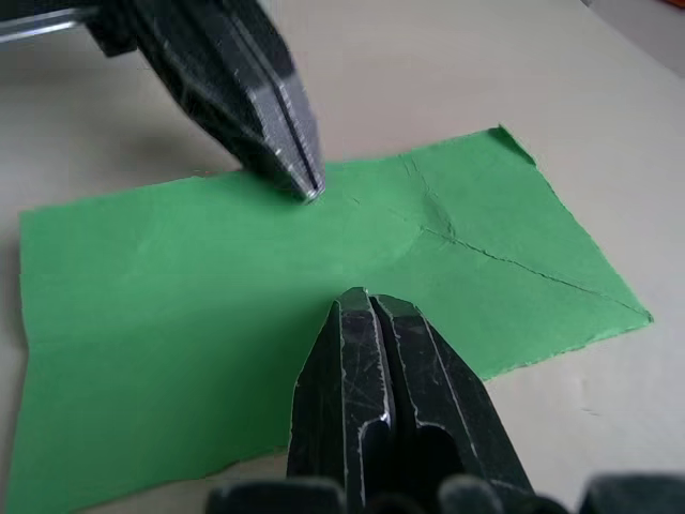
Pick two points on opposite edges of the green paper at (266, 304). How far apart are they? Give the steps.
Actual span: about 14.9 cm
Endpoints: (29, 366), (577, 224)
Span in pixels = sqrt((577 - 29)^2 + (366 - 224)^2) = 566 px
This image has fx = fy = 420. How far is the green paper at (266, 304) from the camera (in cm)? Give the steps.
Distance from the camera = focal length * actual span / span in pixels = 420 * 14.9 / 566 = 11.1 cm
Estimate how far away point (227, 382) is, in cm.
9.3
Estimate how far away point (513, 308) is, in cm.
10.9
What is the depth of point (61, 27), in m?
0.113
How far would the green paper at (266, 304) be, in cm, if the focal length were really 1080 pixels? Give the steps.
Distance from the camera = focal length * actual span / span in pixels = 1080 * 14.9 / 566 = 28.4 cm
